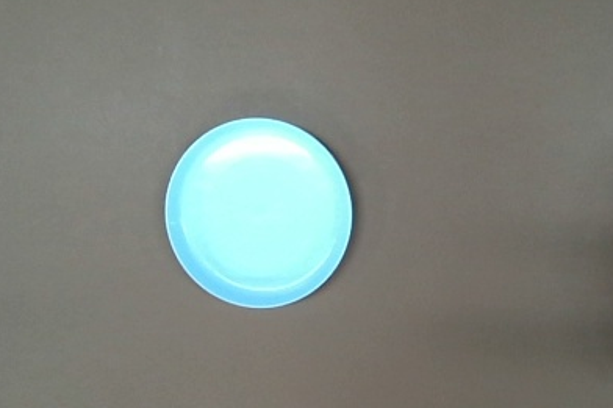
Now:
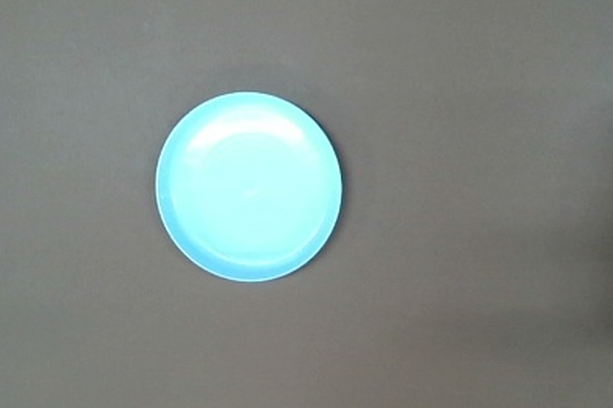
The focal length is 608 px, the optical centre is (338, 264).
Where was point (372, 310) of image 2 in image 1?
[381, 338]
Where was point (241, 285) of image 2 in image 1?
[249, 310]
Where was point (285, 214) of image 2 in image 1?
[294, 241]
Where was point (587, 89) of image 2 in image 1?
[604, 121]
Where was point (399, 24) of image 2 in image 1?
[413, 51]
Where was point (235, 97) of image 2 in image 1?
[247, 123]
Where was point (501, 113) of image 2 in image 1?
[515, 143]
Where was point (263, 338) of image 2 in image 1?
[270, 364]
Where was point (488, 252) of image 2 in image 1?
[500, 283]
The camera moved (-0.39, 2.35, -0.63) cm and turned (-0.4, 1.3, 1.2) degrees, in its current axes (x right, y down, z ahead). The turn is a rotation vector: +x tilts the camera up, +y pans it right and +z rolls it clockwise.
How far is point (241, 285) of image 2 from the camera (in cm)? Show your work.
In image 1: (249, 310)
Lens distortion: small
Corrected for the turn = (249, 310) rotated by (0.4, -1.3, -1.2) degrees = (236, 308)
Disparity in y = 308 - 285 = 23 px
Pixels from centre = 308 - 264 = 44 px
Depth = (focal length * move down - pixels from centre * move ahead) / disparity = (608 * 2.35 - 44 * (-0.63)) / 23 = (1428.8 - (-27.72)) / 23 = 1456.52 / 23 = 63.3 cm
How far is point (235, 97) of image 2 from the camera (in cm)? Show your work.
In image 1: (247, 123)
Lens distortion: small
Corrected for the turn = (247, 123) rotated by (0.4, -1.3, -1.2) degrees = (230, 120)
Disparity in y = 120 - 97 = 23 px
Pixels from centre = 120 - 264 = -144 px
Depth = (focal length * move down - pixels from centre * move ahead) / disparity = (608 * 2.35 - (-144) * (-0.63)) / 23 = (1428.8 - 90.72) / 23 = 1338.08 / 23 = 58.2 cm
